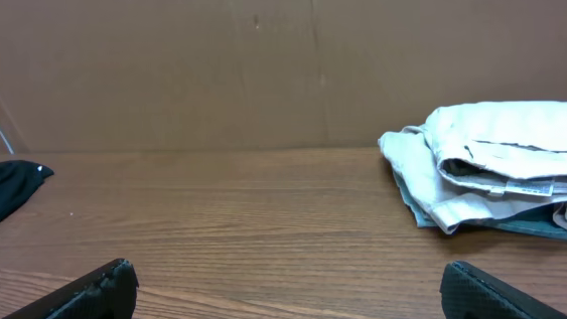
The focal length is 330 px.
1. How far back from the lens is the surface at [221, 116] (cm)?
Maybe 67.5 cm.
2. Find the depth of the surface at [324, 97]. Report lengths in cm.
60.4 cm from the camera.
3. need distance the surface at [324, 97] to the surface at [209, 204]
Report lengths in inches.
11.1 in or so.
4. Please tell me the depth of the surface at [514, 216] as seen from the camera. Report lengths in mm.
359 mm or so.
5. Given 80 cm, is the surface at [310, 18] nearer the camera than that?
Yes.
